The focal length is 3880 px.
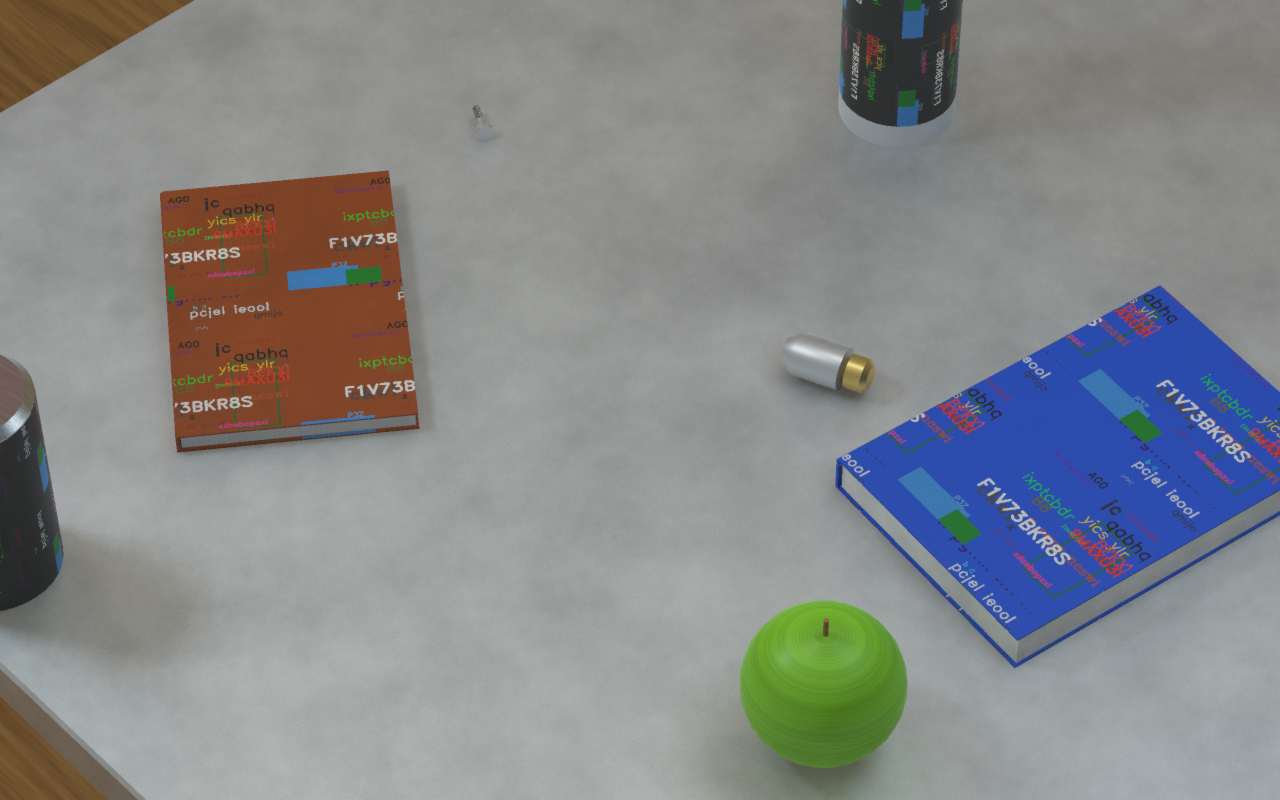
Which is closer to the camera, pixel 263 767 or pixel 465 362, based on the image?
pixel 263 767

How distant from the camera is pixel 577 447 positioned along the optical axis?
6.313 ft

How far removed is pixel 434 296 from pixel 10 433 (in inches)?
11.66

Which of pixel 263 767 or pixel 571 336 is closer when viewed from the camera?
pixel 263 767

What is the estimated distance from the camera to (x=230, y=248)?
200.5cm

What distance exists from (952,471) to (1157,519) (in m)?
0.10

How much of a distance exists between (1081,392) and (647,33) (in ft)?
1.19

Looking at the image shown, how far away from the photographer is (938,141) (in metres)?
2.07

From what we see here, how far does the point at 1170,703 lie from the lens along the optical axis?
1812mm

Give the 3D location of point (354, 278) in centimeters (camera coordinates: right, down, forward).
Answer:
(-14.6, -6.2, 199.0)

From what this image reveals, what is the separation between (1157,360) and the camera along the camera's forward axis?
1933 millimetres

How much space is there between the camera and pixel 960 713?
1.81m

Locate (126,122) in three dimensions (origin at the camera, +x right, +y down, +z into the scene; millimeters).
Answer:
(-276, -149, 2087)

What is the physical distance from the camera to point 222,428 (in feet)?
6.30

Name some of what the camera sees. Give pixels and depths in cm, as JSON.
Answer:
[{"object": "bolt", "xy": [483, 126], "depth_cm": 206.9}]

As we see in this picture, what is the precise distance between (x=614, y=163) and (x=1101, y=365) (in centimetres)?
29.7

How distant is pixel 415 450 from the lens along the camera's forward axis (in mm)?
1924
